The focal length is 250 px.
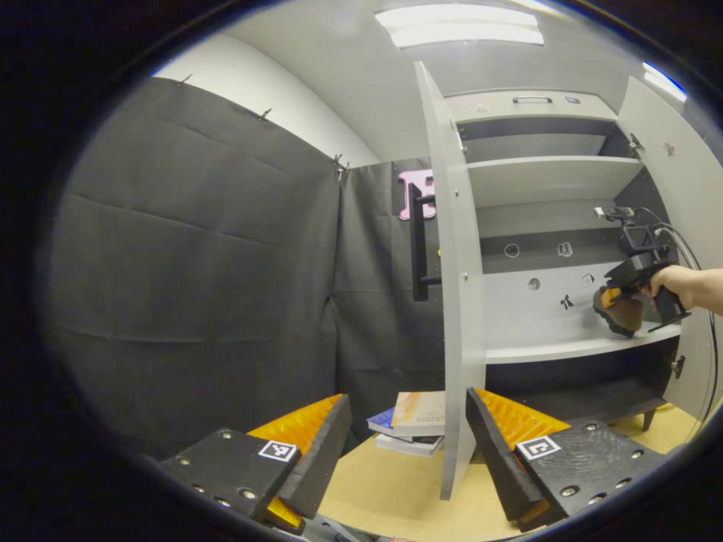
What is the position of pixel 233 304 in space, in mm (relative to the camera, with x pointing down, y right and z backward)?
(127, -452, -749)

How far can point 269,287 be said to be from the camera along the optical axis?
0.887m

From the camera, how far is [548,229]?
516mm

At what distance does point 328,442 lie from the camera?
0.094 metres

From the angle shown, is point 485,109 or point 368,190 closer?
point 485,109

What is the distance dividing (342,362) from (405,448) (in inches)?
26.39

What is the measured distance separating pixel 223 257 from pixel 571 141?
3.842ft

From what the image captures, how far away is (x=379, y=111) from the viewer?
6.997 feet

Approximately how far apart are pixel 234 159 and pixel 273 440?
1038 millimetres

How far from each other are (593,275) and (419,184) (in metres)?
0.967

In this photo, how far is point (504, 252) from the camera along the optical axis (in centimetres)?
58.9

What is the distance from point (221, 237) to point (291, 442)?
2.719ft

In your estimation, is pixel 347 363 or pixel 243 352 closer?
pixel 243 352

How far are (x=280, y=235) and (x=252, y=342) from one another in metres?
0.497

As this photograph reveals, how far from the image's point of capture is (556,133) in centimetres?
38.6

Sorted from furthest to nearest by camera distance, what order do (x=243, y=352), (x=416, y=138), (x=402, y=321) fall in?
(x=416, y=138) → (x=402, y=321) → (x=243, y=352)

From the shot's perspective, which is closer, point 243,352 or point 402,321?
point 243,352

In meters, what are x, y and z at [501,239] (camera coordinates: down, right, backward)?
(-0.105, 0.396, -0.597)

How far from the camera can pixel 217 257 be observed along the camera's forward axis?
2.364 ft

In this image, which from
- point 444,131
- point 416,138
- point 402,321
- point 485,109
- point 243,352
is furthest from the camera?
point 416,138

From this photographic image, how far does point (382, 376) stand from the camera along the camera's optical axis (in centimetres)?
100.8

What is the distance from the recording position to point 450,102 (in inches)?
19.37

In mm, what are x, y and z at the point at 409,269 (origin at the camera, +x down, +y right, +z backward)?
(-10, 212, -1059)
